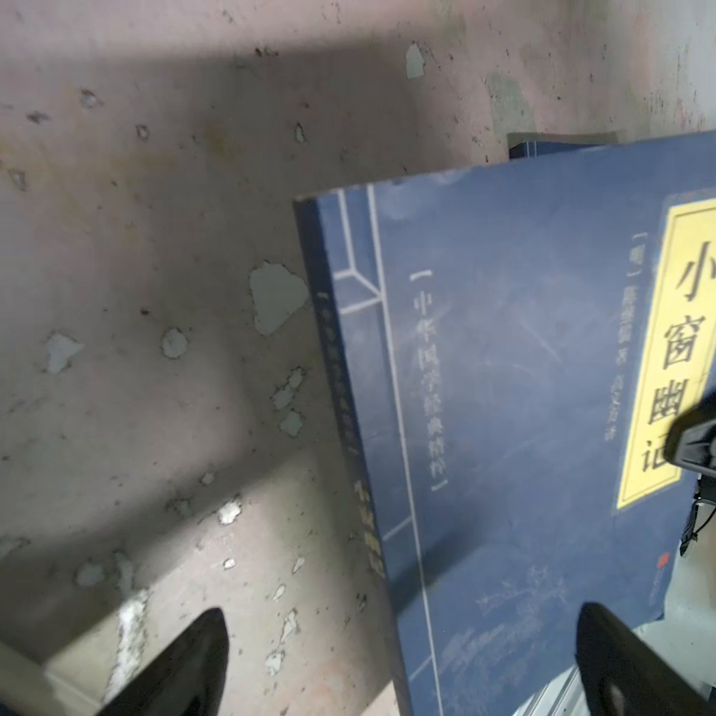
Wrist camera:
how should u move the fingers to reach the navy book at 533,296 (side, height, depth)
Tell me briefly.
=> Should be 1.2 inches to the right, 2.6 inches up and 1.0 inches forward.
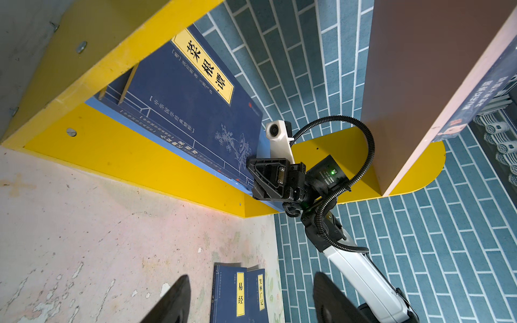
how should u move the fingers to reach the navy book at 185,100 (side, height, depth)
Tell me briefly.
=> Should be 2.7 inches to the left, 2.7 inches up and 5.9 inches forward.
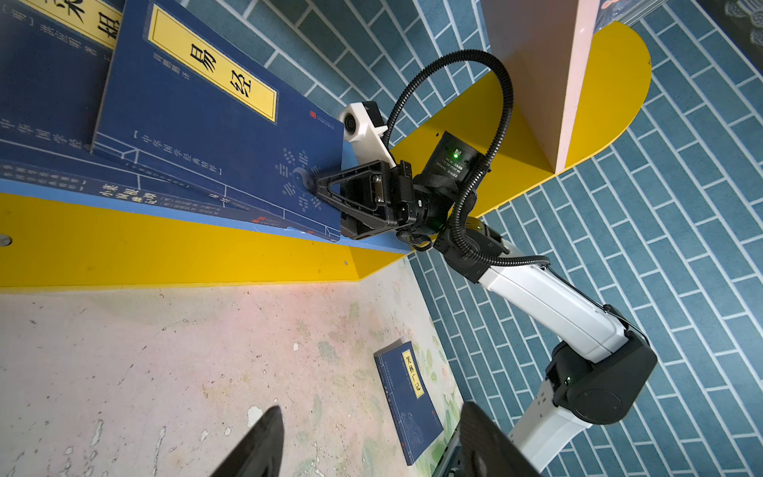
how should u move the fingers to reach the blue cover at 173,126 (side, height, depth)
Tell me briefly.
=> Should be 4.7 inches to the left, 3.3 inches up and 4.8 inches forward.
